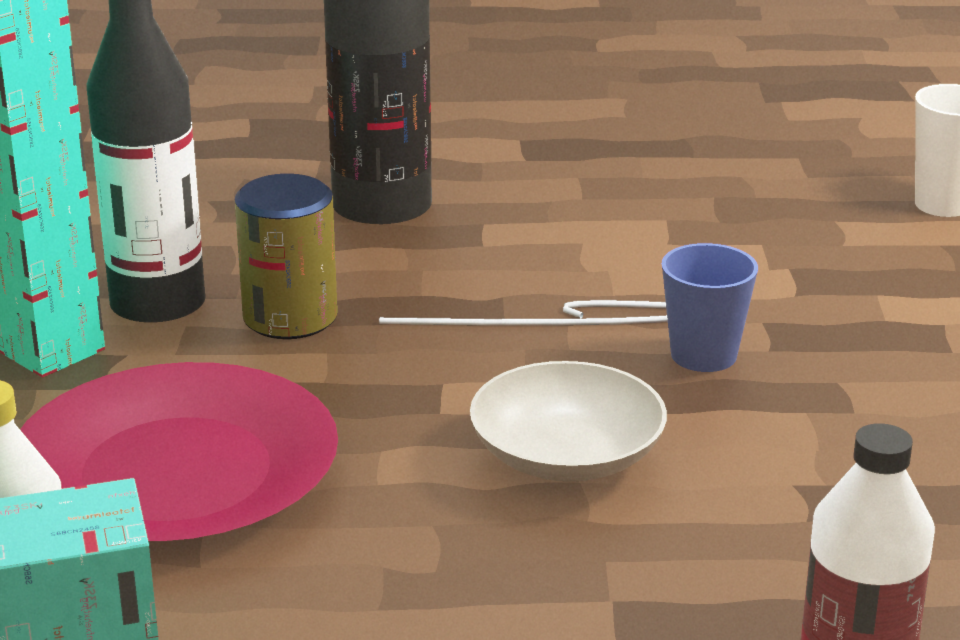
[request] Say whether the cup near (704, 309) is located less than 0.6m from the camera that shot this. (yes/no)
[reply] No
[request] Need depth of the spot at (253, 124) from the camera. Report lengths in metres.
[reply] 1.84m or so.
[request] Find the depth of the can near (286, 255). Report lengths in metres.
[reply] Close to 1.44m.
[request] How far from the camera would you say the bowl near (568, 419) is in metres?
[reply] 1.37m.
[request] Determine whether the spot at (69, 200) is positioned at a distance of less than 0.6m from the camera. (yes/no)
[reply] No
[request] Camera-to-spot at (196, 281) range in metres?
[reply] The spot at (196, 281) sits about 1.51m away.
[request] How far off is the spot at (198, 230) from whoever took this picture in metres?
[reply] Maybe 1.50m.
